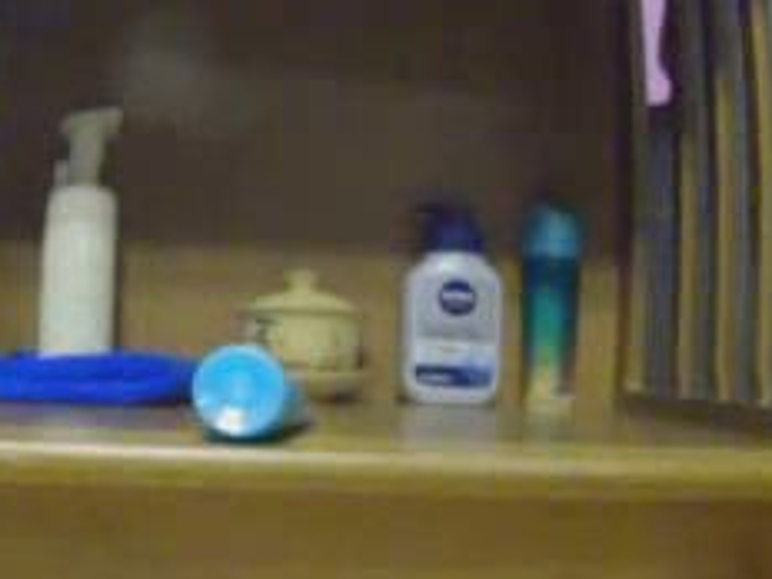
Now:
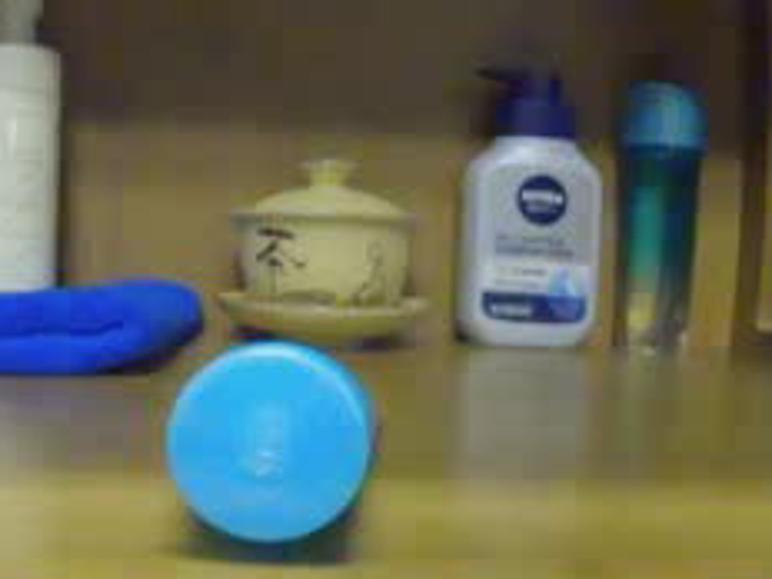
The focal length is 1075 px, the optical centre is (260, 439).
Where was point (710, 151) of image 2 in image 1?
[588, 259]
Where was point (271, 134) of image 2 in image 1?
[264, 252]
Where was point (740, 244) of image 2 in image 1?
[616, 328]
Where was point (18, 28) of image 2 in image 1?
[86, 174]
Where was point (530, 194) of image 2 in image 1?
[448, 294]
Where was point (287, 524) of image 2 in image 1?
[249, 432]
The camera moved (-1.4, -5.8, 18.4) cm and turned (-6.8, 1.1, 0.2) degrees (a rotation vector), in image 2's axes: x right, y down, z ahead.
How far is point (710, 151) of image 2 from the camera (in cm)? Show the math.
Same point in image 1: (588, 259)
Lens distortion: too large to triangulate
Estimated depth ≈ 46.3 cm
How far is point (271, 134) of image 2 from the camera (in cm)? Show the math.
Same point in image 1: (264, 252)
Lens distortion: too large to triangulate
Estimated depth ≈ 46.0 cm
